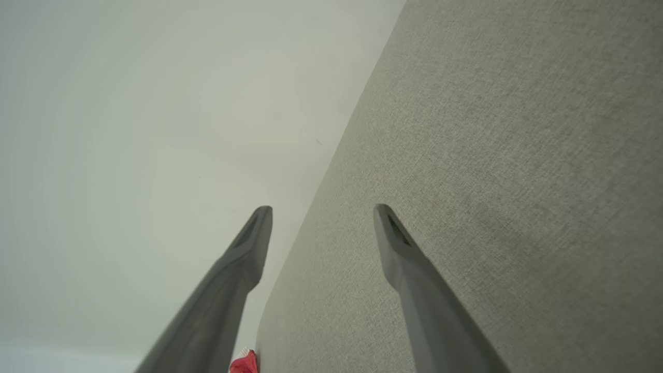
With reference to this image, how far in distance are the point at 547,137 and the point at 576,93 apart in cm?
2.3

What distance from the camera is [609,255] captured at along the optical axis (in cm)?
10.1

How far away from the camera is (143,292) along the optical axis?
857 millimetres

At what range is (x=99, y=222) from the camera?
68.1cm

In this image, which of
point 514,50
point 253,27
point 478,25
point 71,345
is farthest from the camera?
point 71,345

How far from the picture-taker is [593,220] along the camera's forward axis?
10.7cm

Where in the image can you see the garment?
(244, 363)

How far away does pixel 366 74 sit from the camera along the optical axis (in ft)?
1.782

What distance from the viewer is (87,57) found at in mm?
464

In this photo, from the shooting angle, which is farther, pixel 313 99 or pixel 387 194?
pixel 313 99

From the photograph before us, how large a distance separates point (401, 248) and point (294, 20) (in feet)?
1.785

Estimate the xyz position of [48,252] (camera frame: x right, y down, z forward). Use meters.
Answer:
(-0.843, 0.135, 0.713)

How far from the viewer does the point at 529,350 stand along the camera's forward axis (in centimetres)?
12.0

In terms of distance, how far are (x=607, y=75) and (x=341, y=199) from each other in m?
0.257

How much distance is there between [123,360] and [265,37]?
1384mm

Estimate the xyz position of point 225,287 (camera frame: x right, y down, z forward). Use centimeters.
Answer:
(-3.1, 2.4, 7.4)

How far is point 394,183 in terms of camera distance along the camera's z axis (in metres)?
0.234

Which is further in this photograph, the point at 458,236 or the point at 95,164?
the point at 95,164
